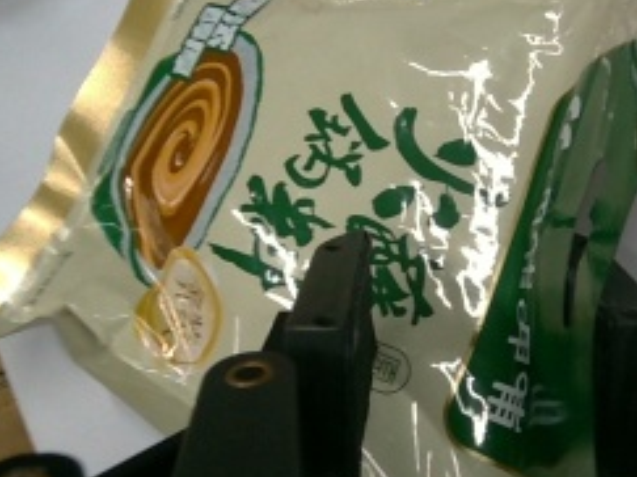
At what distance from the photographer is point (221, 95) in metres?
0.147

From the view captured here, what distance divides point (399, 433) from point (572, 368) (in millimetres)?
30

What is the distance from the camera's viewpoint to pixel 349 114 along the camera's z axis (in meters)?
0.118

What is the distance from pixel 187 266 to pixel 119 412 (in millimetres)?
42

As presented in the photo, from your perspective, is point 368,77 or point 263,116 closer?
point 368,77

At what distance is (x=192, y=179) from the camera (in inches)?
5.62

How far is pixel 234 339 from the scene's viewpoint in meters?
0.111

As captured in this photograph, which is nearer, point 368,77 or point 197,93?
point 368,77

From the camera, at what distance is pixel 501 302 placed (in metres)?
0.085

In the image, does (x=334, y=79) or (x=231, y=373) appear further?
(x=334, y=79)

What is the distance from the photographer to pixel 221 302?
0.126 metres

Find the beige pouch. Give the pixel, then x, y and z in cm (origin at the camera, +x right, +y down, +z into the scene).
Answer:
(376, 224), at (1.0, -0.3, 10.1)

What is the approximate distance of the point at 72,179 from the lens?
166mm

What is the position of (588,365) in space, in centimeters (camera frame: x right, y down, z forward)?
(3.4, 1.6, 6.7)

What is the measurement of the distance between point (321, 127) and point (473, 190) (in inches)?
1.82

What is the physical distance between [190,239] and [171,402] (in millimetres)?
38

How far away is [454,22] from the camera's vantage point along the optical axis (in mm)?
108

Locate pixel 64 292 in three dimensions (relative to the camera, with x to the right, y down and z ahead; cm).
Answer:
(-6.1, 1.3, 14.8)
